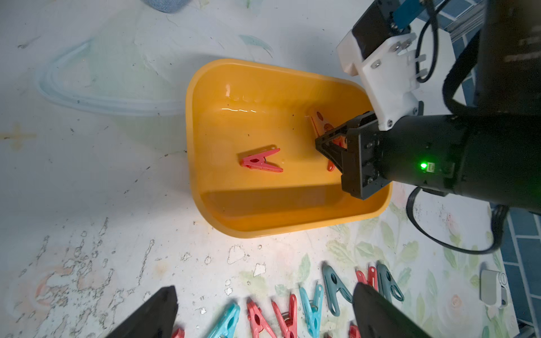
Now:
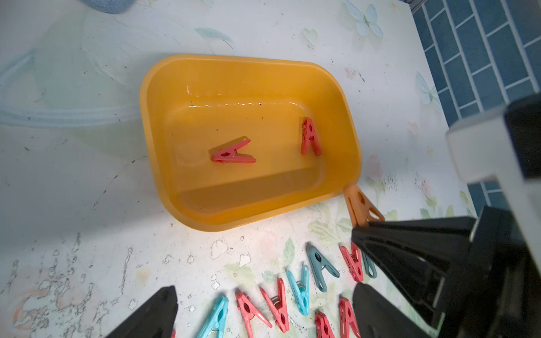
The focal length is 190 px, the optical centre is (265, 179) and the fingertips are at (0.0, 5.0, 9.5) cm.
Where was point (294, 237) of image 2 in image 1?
[310, 254]
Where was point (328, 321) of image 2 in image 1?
out of view
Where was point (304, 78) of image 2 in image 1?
[340, 95]
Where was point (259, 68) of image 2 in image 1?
[298, 80]
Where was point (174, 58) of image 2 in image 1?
[222, 62]
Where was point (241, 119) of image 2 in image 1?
[272, 128]
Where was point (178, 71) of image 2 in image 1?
[222, 74]
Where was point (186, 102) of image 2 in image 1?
[223, 104]
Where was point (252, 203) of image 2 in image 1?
[274, 213]
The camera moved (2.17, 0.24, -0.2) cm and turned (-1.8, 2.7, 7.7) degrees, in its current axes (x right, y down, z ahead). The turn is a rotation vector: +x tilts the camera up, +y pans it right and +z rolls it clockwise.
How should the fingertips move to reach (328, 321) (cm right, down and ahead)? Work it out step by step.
In image 1: out of view, so can't triangulate
Depth by eye ≈ 25.5 cm
Right of the camera ≈ 8.5 cm
Down from the camera ≈ 17.9 cm
From the fingertips = (right, down, depth) − fingertips = (8.5, 17.9, 25.5) − (0.0, 5.0, 9.5) = (8.5, 12.9, 16.0) cm
Between the fingers? no
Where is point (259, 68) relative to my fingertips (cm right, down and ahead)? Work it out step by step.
In image 1: (298, 80)
Lens distortion: small, but non-square pixels can throw off triangulation
Depth by eye ≈ 22.4 cm
Right of the camera ≈ -0.7 cm
Down from the camera ≈ -12.3 cm
From the fingertips = (right, down, depth) − fingertips = (-0.7, -12.3, 22.4) − (0.0, 5.0, 9.5) = (-0.7, -17.3, 12.9) cm
Between the fingers? no
